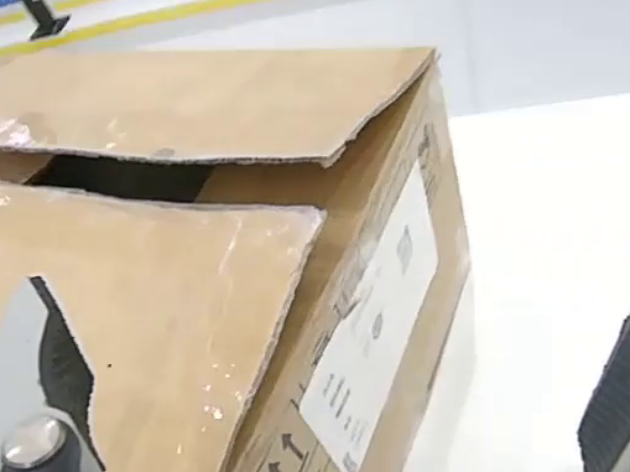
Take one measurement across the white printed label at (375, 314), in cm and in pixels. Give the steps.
True size ≈ 12.4 cm
Endpoints: (325, 449), (424, 187)
Size in pixels = √((424 − 325)² + (449 − 187)²) = 280 px
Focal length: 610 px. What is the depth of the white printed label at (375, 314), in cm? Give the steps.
Depth = focal length × true size ÷ size in pixels = 610 × 12.4 ÷ 280 = 27.0 cm
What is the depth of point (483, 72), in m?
1.57
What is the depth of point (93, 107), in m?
0.29
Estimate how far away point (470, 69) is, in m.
1.59
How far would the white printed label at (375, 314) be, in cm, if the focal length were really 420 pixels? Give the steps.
Depth = focal length × true size ÷ size in pixels = 420 × 12.4 ÷ 280 = 18.6 cm
